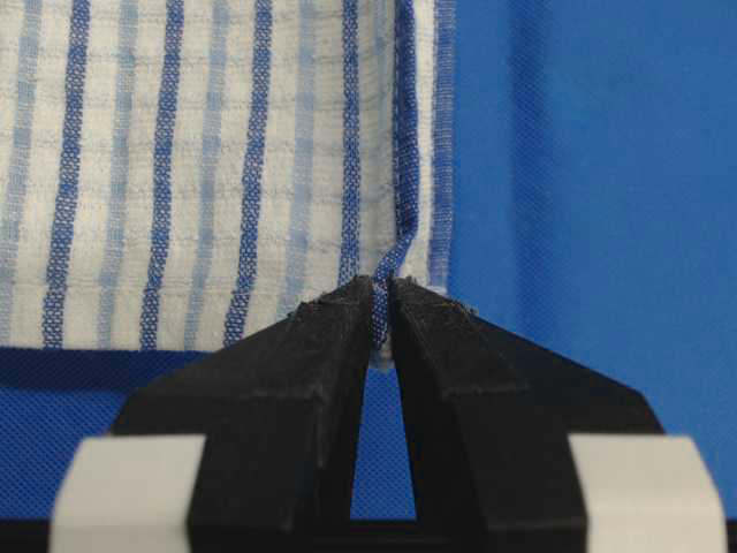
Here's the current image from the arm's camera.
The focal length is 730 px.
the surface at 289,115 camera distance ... 22 cm
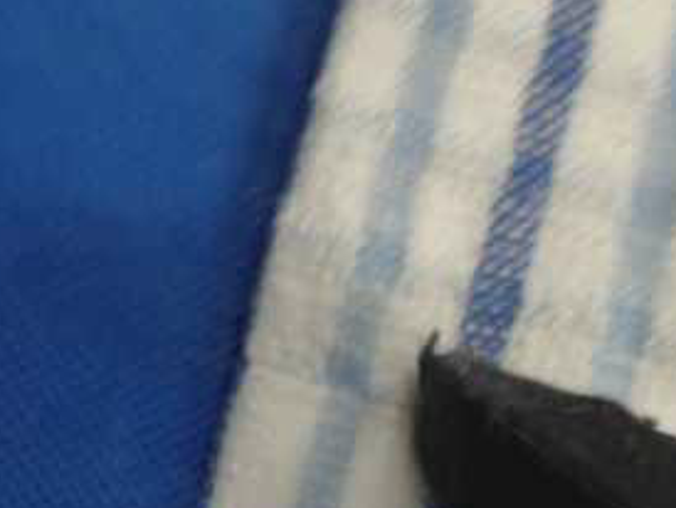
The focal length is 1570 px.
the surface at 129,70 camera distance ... 18 cm
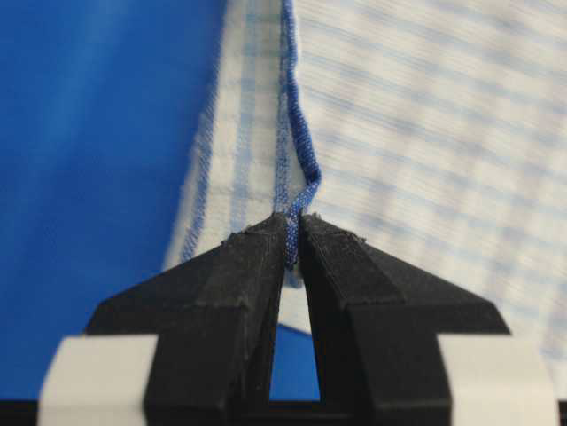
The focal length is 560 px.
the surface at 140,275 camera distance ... 21 cm
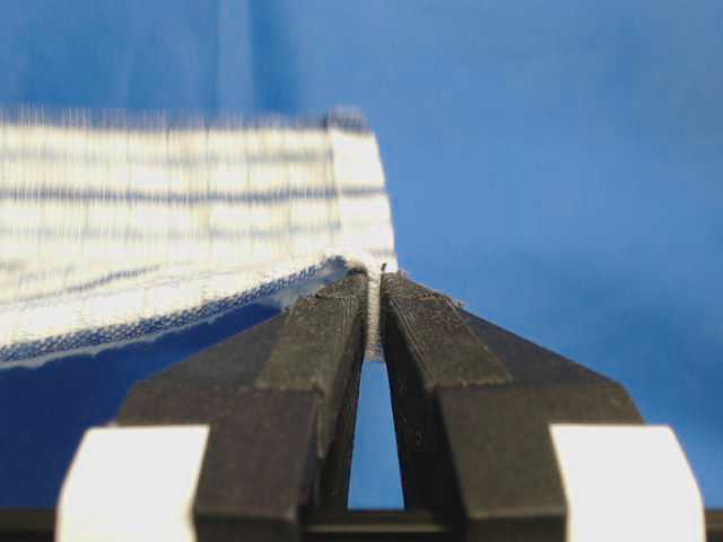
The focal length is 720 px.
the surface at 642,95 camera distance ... 31 cm
